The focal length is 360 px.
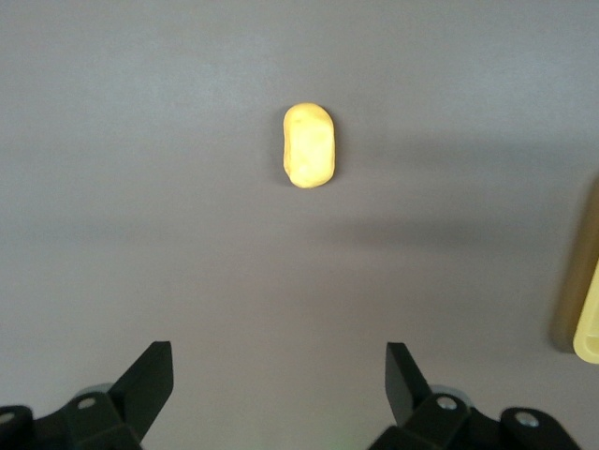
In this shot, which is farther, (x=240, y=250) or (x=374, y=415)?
(x=374, y=415)

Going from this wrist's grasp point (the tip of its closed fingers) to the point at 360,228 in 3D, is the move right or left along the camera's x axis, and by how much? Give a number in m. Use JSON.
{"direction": "right", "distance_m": 0.082}

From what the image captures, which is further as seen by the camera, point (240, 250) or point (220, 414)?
point (220, 414)

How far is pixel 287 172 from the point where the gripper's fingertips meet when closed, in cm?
26.3

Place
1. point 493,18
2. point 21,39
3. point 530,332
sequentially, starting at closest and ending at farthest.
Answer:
point 493,18
point 21,39
point 530,332

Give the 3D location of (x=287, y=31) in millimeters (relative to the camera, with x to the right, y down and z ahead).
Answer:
(-16, -214, 391)

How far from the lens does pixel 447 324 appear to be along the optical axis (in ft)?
1.55

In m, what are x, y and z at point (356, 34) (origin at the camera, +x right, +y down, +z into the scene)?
(0.058, -0.209, 0.388)

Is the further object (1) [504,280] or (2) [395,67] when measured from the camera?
(1) [504,280]

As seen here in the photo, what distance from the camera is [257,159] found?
0.43 metres

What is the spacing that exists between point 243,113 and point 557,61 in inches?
13.48

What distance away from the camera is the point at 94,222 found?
0.47m

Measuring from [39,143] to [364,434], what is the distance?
59.0 cm

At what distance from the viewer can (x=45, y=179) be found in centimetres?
45.8

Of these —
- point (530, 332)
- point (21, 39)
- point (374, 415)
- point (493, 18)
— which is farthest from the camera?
point (374, 415)

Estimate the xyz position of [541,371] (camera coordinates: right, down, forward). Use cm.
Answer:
(32.2, 19.2, 48.4)

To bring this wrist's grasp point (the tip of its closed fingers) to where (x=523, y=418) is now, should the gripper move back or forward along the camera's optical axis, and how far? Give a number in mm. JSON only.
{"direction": "back", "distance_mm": 68}

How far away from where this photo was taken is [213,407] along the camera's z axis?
0.54 m

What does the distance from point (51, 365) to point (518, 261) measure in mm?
671

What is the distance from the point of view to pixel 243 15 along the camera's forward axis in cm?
39.0

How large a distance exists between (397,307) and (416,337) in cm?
5.3

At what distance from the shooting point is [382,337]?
0.49m

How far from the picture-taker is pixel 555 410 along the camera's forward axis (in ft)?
1.63

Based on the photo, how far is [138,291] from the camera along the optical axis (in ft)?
1.61

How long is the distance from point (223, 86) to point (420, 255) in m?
0.31

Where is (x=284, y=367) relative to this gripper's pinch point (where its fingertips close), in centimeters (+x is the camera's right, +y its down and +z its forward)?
(-1.4, 13.3, 34.4)

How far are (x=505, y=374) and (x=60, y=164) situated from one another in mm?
644
